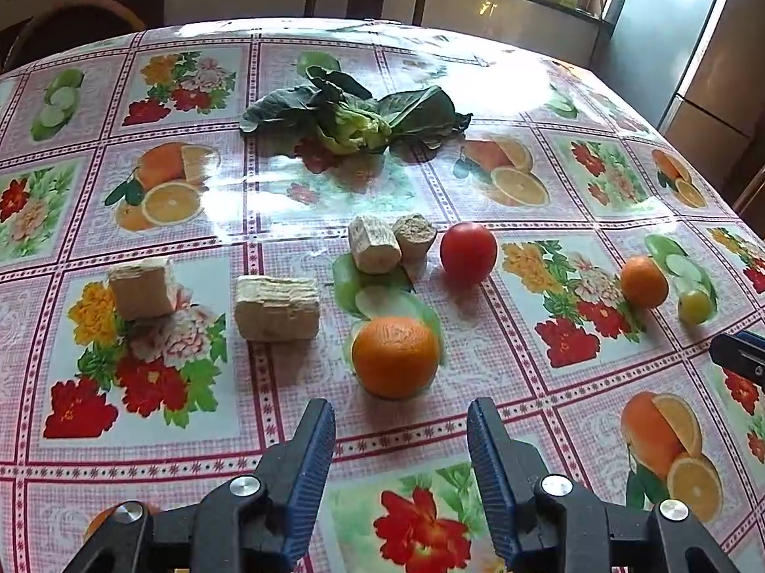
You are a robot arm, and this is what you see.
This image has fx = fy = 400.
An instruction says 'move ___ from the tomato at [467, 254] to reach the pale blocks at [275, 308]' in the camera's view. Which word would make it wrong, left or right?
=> right
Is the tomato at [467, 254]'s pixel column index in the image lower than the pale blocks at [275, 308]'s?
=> no
